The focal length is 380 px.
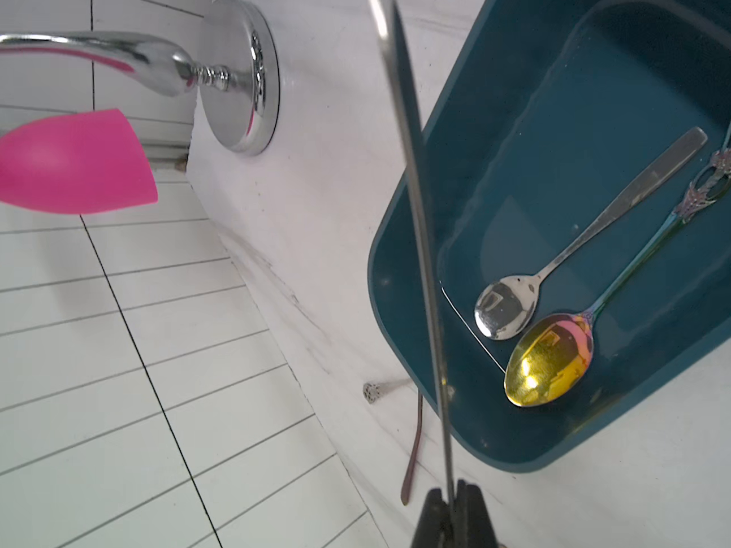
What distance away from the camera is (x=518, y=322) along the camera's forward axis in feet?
0.756

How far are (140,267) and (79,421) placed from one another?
0.596ft

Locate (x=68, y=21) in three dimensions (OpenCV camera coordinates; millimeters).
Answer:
(-319, -262, 515)

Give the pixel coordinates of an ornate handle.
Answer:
(726, 164)

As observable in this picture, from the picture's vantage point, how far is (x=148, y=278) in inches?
21.42

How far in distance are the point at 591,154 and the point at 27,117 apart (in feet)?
2.122

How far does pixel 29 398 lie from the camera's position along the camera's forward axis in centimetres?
43.2

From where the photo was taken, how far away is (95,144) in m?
0.354

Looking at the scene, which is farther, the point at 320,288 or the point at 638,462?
the point at 320,288

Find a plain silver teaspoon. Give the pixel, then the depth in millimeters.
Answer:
(586, 236), 196 millimeters

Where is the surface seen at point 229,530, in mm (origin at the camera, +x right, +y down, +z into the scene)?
(-129, 239, 411)

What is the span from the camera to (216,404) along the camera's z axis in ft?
1.576

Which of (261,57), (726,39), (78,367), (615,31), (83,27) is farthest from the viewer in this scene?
(83,27)

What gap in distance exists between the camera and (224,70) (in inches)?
16.95

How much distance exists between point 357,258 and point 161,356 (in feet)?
0.897

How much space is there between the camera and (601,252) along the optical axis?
19.2 cm

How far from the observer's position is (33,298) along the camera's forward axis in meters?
0.486

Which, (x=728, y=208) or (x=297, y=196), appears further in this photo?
(x=297, y=196)

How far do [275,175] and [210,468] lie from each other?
29.8 centimetres

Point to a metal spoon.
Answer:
(412, 175)
